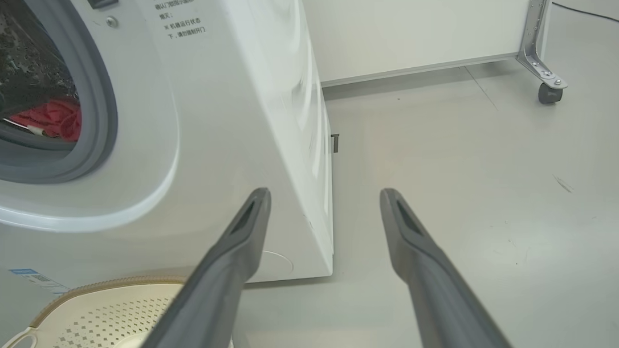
Give the depth of the washing machine near <223, 108> relative to the camera. In millimetres, please. Format: JSON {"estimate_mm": 256}
Which object has the greater depth, the surface at <465, 309> or the surface at <581, 292>? Format: JSON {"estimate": "surface at <581, 292>"}
So how far away from us is the surface at <58, 90> in this picture (millimetres)? Format: JSON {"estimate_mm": 384}
What's the spatial distance between the surface at <354, 114> and the surface at <581, 292> (millimetres)? Format: JSON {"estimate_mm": 663}
Report the depth value at the surface at <137, 273>. In millimetres, please. Format: JSON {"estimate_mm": 464}
I'd like to know the distance between the surface at <58, 90> and the washing machine near <223, 108>. In millimetres, please. Format: JSON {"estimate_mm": 300}
How far is the surface at <383, 81> from me, looking through this camera (millimetres)? Format: JSON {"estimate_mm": 985}
